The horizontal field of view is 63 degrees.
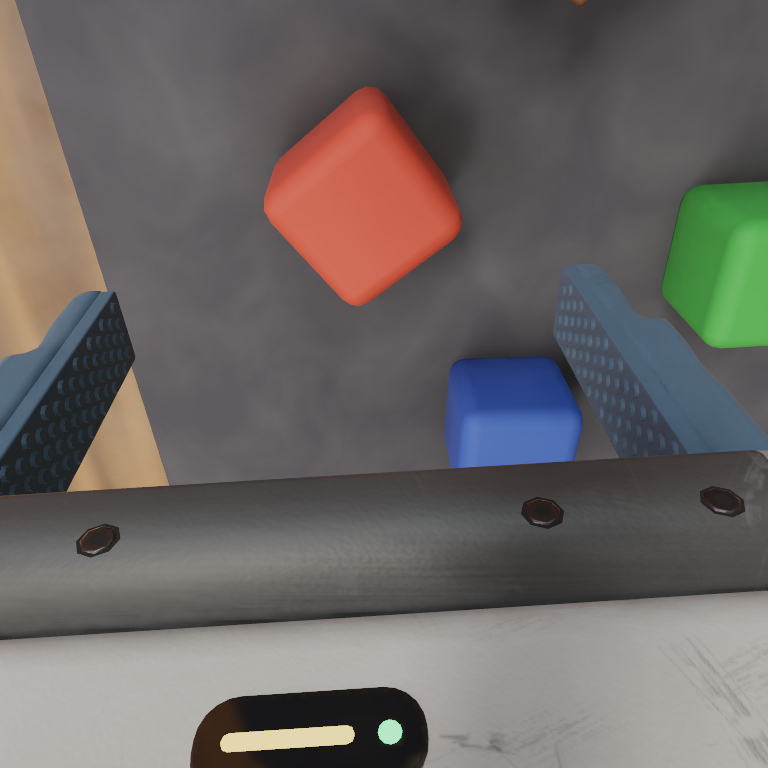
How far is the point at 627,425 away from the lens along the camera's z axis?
0.121 meters

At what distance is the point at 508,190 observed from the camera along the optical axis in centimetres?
26.5

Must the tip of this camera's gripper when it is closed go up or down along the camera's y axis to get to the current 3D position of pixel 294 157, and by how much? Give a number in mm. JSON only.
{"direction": "up", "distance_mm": 64}

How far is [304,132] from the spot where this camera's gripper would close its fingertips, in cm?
11.9

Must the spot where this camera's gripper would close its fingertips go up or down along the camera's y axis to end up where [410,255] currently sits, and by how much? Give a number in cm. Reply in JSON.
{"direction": "up", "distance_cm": 2.8}

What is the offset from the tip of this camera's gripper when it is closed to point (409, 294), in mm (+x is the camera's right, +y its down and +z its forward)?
(22, -23, 128)

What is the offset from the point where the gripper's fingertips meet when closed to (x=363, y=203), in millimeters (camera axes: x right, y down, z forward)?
(4, -43, 52)

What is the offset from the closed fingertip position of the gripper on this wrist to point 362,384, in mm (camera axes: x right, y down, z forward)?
(0, 19, 155)

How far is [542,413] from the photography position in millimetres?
275

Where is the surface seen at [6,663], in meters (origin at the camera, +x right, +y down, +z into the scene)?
(-0.035, 0.026, 0.058)

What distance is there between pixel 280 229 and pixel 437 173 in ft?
0.204

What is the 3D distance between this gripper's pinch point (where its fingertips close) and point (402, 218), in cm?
7.0

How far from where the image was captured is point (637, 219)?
0.275 metres

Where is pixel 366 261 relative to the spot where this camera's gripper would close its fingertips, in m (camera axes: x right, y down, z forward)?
(0.004, -0.026, 0.064)

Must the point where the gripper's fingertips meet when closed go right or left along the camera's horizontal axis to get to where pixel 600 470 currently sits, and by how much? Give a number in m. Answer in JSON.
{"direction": "right", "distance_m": 0.037}

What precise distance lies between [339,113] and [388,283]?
6.3 centimetres

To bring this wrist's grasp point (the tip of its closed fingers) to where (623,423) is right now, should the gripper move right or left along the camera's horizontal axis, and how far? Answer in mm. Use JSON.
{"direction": "right", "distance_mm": 57}

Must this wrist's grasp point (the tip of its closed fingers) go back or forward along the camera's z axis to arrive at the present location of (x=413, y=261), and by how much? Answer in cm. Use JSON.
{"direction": "forward", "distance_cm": 6.6}

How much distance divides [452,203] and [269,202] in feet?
0.209

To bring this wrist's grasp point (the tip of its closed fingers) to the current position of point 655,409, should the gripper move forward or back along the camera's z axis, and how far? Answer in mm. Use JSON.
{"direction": "back", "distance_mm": 53}
